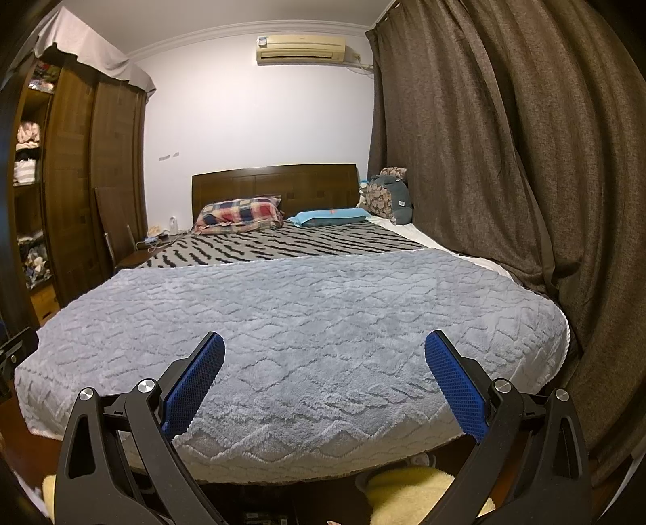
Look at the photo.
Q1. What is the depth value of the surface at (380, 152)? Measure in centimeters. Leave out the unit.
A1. 201.8

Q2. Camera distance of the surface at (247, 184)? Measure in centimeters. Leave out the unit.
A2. 196.0

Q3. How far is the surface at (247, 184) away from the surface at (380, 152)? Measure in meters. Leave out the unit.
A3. 1.205

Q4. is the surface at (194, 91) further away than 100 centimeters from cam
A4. Yes

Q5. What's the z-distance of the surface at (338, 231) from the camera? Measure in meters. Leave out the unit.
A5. 1.564

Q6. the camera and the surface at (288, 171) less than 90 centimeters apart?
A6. No

